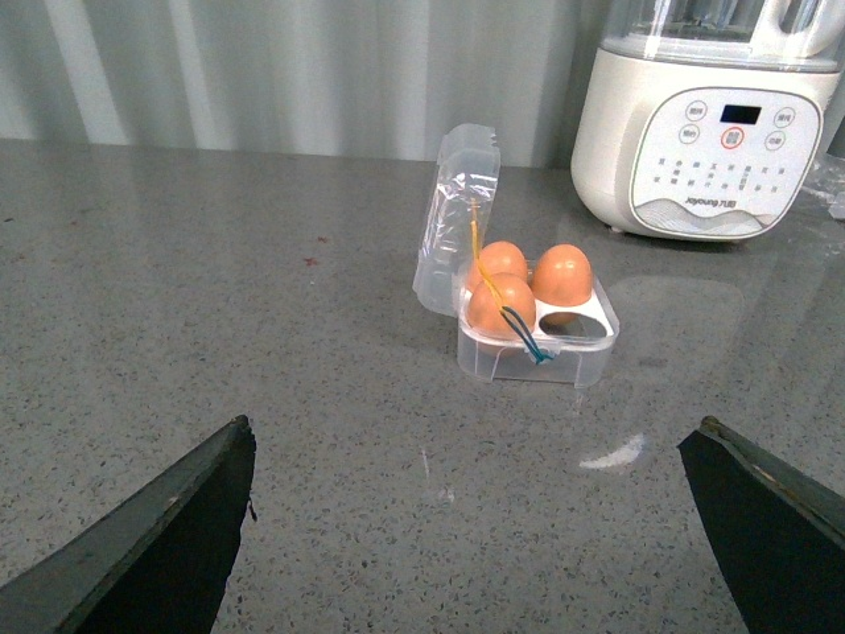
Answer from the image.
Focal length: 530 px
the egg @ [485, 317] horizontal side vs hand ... right
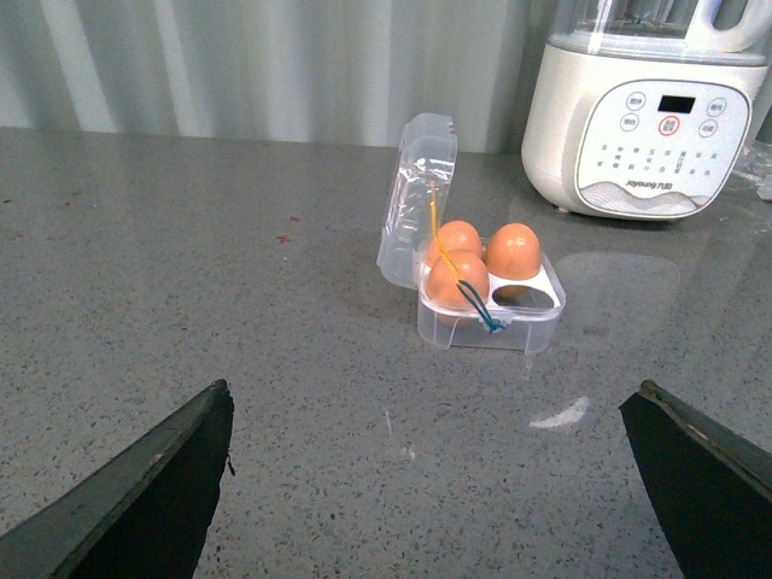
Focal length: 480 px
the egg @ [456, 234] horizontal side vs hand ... right
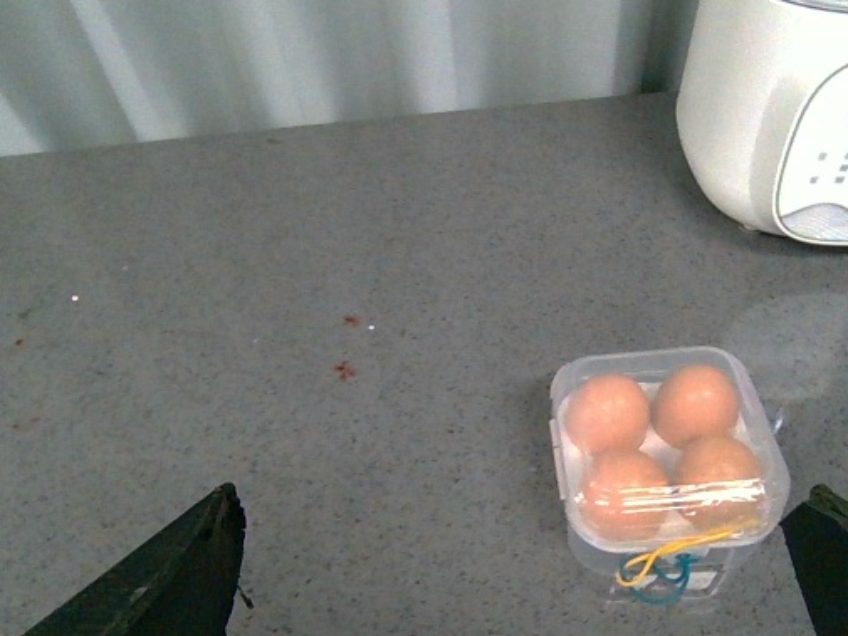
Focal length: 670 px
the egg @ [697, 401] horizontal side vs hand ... right
